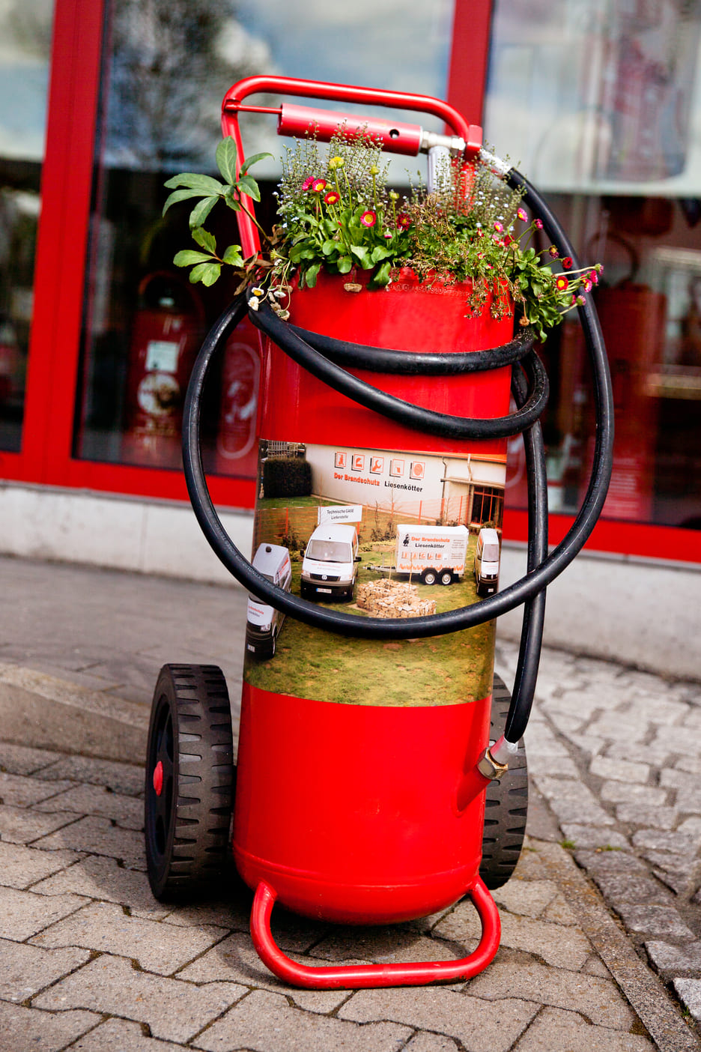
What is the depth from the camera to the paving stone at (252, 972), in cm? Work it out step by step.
Edge pixels: (197, 958), (348, 996)
Real size across the view: about 32.7 cm
Size in the image = sqrt((348 - 197)^2 + (996 - 958)^2) = 156 px
Focal length: about 1020 px
Depth = focal length * real size / size in the image = 1020 * 32.7 / 156 = 213.8 cm
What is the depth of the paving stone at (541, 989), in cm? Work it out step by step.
Edge pixels: (466, 982), (630, 1020)
Real size across the view: about 36.4 cm
Size in the image = sqrt((630 - 466)^2 + (1020 - 982)^2) = 168 px
Depth = focal length * real size / size in the image = 1020 * 36.4 / 168 = 221.0 cm
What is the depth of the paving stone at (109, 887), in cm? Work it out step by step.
Edge pixels: (37, 884), (168, 914)
Real size across the view: about 32.5 cm
Size in the image = sqrt((168 - 37)^2 + (914 - 884)^2) = 134 px
Depth = focal length * real size / size in the image = 1020 * 32.5 / 134 = 247.4 cm
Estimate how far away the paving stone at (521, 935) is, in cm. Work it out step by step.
Edge pixels: (440, 921), (588, 956)
Real size across the view: about 36.5 cm
Size in the image = sqrt((588 - 440)^2 + (956 - 921)^2) = 152 px
Depth = focal length * real size / size in the image = 1020 * 36.5 / 152 = 244.9 cm
